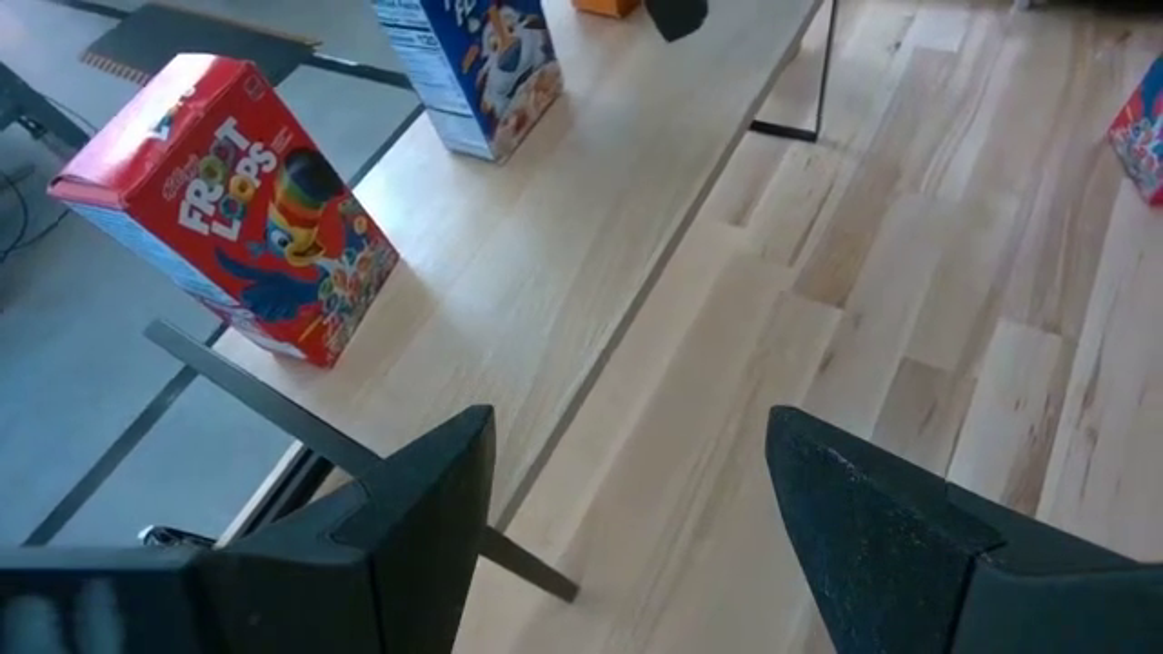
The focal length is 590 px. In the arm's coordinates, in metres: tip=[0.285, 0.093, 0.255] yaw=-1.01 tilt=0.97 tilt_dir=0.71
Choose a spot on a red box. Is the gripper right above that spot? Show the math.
Red box: pixel (204, 180)
Going straight down, the gripper lands at: (715, 634)
Error right in the image ≈ -0.153 m
Error up in the image ≈ 0.119 m
Image right, in the arm's axes = (cos(yaw), sin(yaw)) = (cos(-1.01), sin(-1.01)) = (0.532, -0.847)
Image up, in the arm's axes = (-sin(yaw), cos(yaw)) = (0.847, 0.532)
Move = error right × image right + error up × image up = -0.153 × (0.532, -0.847) + 0.119 × (0.847, 0.532) = (0.019, 0.193) m
Goal = tip + move = (0.285, 0.093) + (0.019, 0.193) = (0.304, 0.286) m
Distance to move = √(0.019² + 0.193²) = 0.194 m
Lined up (within 0.02 m)? 0.194 ≥ 0.02, so no
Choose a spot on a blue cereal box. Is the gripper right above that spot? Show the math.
Blue cereal box: pixel (475, 46)
Going straight down, the gripper lands at: (715, 634)
Error right in the image ≈ -0.073 m
Error up in the image ≈ 0.229 m
Image right, in the arm's axes = (cos(yaw), sin(yaw)) = (cos(-1.01), sin(-1.01)) = (0.532, -0.847)
Image up, in the arm's axes = (-sin(yaw), cos(yaw)) = (0.847, 0.532)
Move = error right × image right + error up × image up = -0.073 × (0.532, -0.847) + 0.229 × (0.847, 0.532) = (0.155, 0.184) m
Goal = tip + move = (0.285, 0.093) + (0.155, 0.184) = (0.440, 0.277) m
Distance to move = √(0.155² + 0.184²) = 0.241 m
Lined up (within 0.02 m)? 0.241 ≥ 0.02, so no
